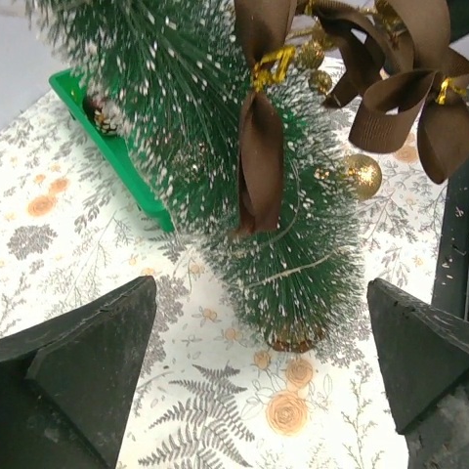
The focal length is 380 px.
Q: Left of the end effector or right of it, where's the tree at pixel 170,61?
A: Left
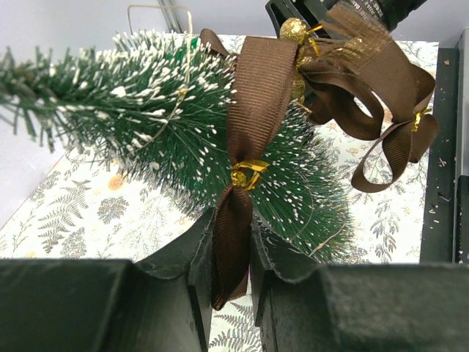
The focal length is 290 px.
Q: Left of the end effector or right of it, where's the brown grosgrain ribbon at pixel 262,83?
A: Right
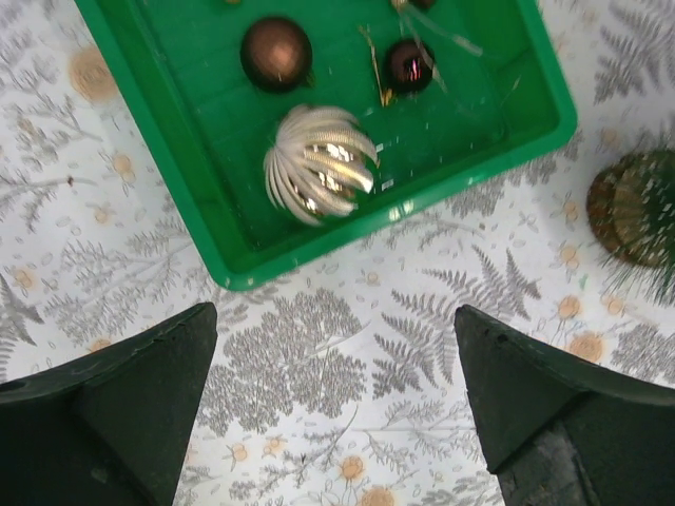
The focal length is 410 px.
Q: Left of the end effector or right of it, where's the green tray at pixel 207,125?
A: Left
